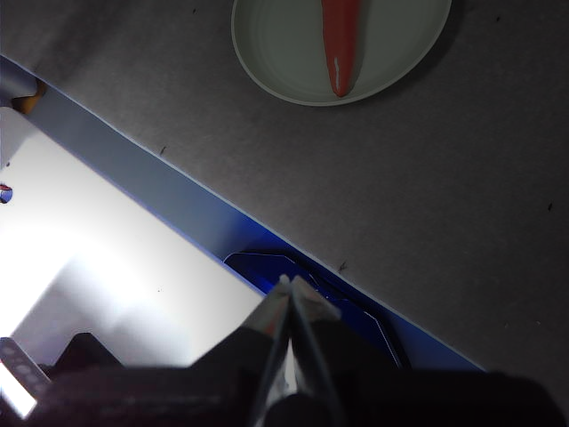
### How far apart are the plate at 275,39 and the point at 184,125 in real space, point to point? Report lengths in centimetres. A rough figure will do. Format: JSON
{"estimate_cm": 13}

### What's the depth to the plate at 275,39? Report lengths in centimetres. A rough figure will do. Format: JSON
{"estimate_cm": 40}

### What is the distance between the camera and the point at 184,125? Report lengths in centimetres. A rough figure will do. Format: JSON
{"estimate_cm": 41}

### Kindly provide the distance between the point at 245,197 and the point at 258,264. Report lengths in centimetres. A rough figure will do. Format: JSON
{"estimate_cm": 69}

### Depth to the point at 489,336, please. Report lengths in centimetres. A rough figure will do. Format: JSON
{"estimate_cm": 30}

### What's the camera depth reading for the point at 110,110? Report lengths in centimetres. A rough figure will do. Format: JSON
{"estimate_cm": 44}

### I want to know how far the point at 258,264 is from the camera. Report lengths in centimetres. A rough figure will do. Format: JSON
{"estimate_cm": 105}

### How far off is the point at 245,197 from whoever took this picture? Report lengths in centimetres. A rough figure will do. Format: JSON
{"estimate_cm": 38}

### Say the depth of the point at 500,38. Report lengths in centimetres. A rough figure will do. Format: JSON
{"estimate_cm": 34}

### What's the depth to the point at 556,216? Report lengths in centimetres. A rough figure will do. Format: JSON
{"estimate_cm": 30}

